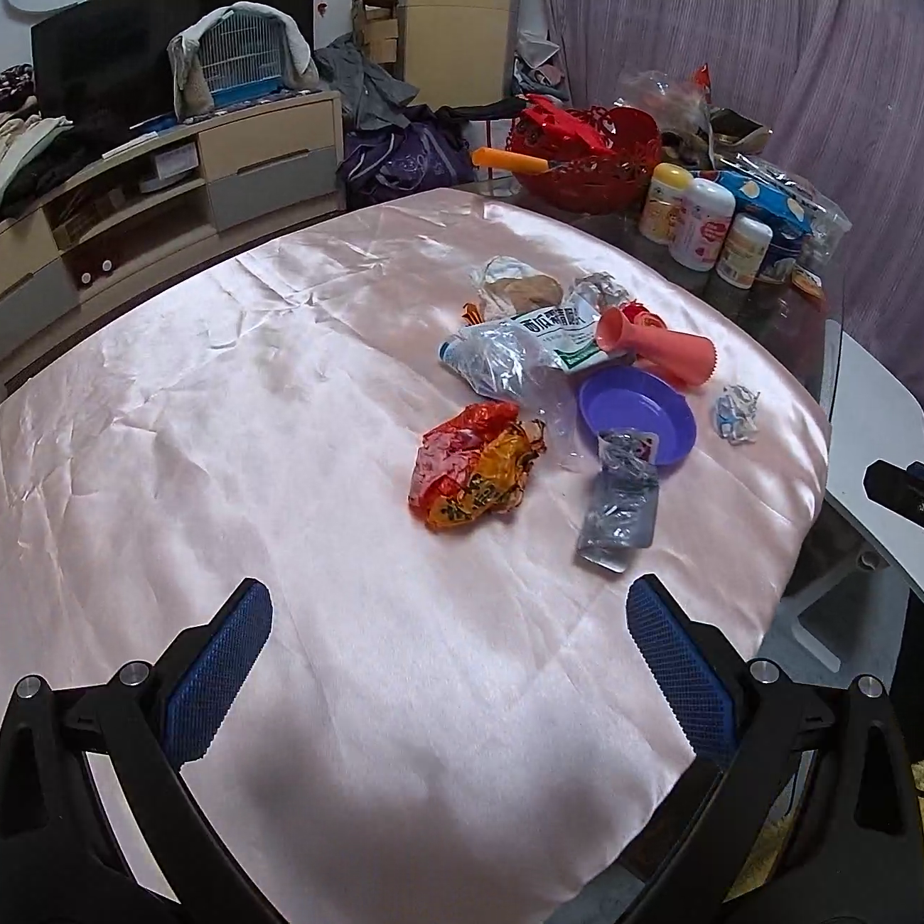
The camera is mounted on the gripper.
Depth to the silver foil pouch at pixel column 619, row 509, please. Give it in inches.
Estimated at 8.0 inches.

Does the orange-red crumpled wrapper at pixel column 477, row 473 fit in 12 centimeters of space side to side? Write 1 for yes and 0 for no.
1

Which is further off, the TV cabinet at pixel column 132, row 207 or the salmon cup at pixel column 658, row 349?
It would be the TV cabinet.

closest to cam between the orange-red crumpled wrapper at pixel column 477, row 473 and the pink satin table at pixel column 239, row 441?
The orange-red crumpled wrapper is nearer.

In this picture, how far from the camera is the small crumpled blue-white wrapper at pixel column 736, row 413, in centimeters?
The camera is 25.3 centimeters from the small crumpled blue-white wrapper at pixel column 736, row 413.

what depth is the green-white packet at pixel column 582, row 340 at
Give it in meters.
About 0.258 meters.

